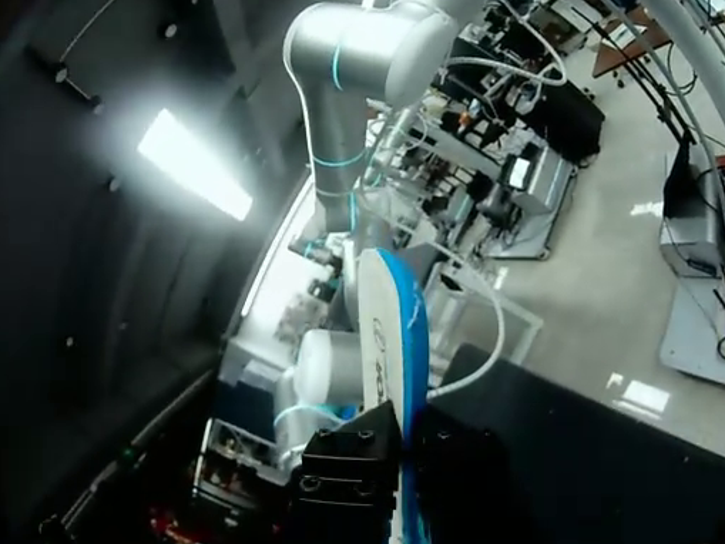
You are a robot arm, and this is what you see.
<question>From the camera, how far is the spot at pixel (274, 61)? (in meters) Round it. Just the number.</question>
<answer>2.99</answer>
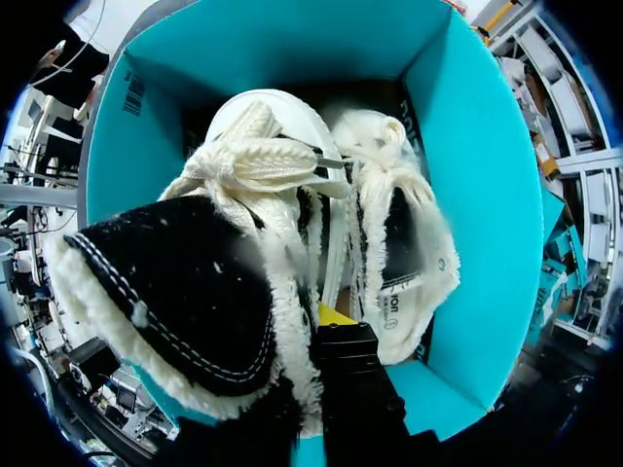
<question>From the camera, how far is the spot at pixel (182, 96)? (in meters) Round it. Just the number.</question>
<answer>0.16</answer>
